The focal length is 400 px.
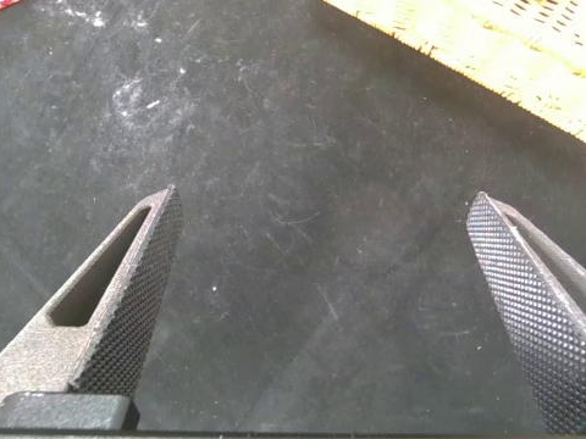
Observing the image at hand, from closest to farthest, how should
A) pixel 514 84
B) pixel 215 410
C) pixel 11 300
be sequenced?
1. pixel 514 84
2. pixel 215 410
3. pixel 11 300

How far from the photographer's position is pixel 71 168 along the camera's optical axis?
0.329 meters

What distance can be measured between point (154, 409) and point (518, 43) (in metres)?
0.326

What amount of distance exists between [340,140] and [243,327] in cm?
14.9

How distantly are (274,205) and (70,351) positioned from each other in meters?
0.214

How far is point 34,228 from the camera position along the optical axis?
0.327 m

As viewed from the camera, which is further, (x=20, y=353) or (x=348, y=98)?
(x=348, y=98)

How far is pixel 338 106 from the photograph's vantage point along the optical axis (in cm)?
29.0

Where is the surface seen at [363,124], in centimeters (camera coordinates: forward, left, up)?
(28.3, -5.0, 6.7)

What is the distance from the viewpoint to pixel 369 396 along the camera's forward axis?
25.1cm

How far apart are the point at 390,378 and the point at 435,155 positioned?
150 mm

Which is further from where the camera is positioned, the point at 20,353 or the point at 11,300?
the point at 11,300

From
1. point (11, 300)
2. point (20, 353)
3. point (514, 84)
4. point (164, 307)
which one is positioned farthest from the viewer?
point (11, 300)

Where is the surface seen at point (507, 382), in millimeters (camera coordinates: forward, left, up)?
(237, -130, -99)

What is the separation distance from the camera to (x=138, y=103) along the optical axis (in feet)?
1.071

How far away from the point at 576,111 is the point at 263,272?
220 millimetres

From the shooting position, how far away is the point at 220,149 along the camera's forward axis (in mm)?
304

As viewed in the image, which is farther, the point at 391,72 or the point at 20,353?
the point at 391,72

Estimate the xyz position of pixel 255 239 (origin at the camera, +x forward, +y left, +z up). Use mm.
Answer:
(286, 27, -15)

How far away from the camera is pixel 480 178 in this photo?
0.260 metres

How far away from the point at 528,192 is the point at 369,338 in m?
0.139

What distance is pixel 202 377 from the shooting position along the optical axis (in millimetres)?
277

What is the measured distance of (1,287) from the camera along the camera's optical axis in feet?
1.061
